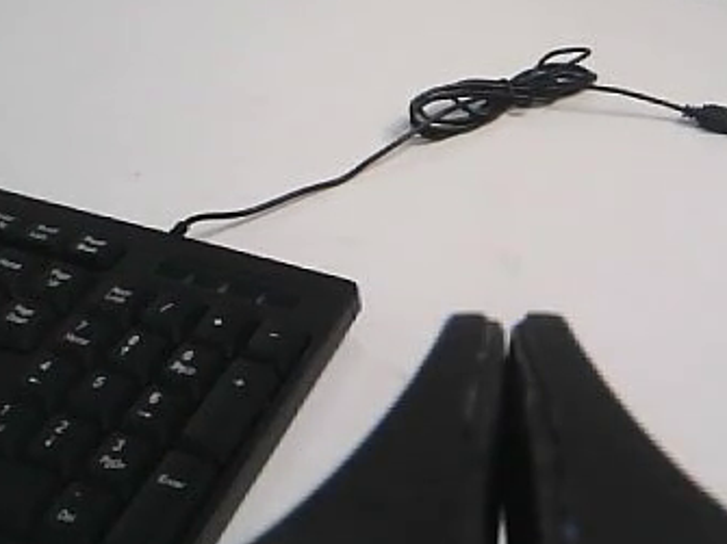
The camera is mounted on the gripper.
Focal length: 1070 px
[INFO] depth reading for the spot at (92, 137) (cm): 48.8
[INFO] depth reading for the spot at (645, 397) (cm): 36.0
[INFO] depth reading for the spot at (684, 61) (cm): 53.4
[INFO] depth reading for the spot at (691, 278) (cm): 40.4
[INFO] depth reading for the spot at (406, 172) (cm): 46.3
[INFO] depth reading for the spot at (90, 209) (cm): 44.8
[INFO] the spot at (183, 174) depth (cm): 46.5
